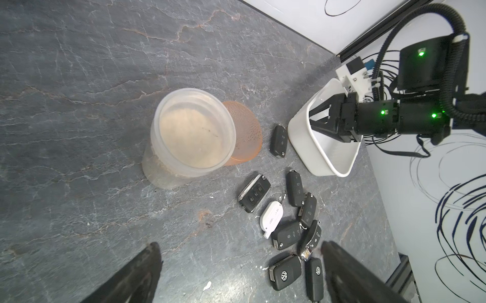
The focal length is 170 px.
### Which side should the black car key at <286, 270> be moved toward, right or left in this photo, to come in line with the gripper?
left

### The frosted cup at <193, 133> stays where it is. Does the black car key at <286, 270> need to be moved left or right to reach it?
left

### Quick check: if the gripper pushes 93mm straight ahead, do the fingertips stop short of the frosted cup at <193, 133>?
no

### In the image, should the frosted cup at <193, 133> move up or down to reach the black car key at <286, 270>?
down

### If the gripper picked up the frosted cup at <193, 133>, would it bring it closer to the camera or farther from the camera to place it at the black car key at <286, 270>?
farther

